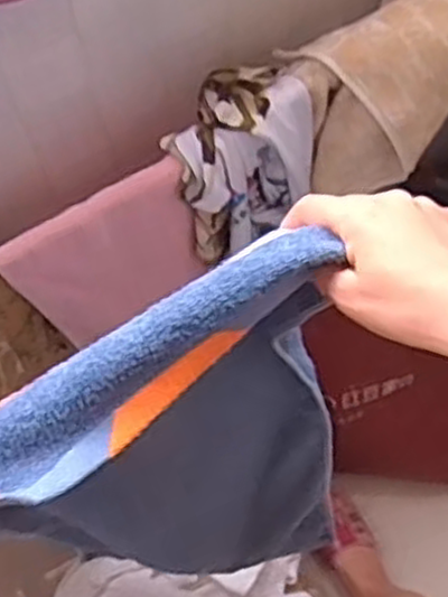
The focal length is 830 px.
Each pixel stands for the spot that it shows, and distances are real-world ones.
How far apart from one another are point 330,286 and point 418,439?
3.110 feet

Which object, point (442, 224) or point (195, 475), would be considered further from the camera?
point (195, 475)

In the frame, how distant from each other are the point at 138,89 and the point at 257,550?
0.529 metres

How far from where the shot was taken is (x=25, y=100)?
0.740 metres

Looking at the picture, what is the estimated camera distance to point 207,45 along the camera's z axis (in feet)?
2.703

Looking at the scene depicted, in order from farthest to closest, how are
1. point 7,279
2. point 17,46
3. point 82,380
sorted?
point 7,279, point 17,46, point 82,380

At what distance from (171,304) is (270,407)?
318 millimetres

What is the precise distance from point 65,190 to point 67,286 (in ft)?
0.369

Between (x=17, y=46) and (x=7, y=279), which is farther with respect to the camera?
(x=7, y=279)

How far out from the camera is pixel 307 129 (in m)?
0.788

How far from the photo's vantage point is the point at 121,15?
0.717m

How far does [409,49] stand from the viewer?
0.751m

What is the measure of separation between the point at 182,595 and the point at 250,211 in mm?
498

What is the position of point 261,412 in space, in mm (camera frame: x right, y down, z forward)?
(32, 99, 722)

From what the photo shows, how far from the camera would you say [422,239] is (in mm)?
430

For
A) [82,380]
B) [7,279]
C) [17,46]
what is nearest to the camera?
[82,380]

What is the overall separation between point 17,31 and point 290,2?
0.299 m

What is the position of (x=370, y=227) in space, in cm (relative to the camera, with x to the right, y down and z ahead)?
(7.6, -3.7, 43.4)

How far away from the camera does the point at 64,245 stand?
76.3 centimetres

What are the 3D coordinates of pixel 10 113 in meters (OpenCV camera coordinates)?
(-0.195, -0.169, 0.744)

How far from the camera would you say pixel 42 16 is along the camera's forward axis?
66.1 centimetres

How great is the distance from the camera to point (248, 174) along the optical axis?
0.796 metres

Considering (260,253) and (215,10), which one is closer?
(260,253)
